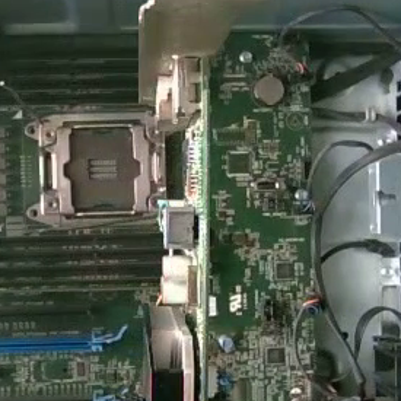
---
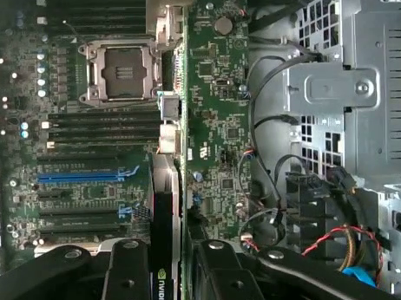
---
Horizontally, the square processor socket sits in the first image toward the left.
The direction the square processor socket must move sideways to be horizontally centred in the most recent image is right.
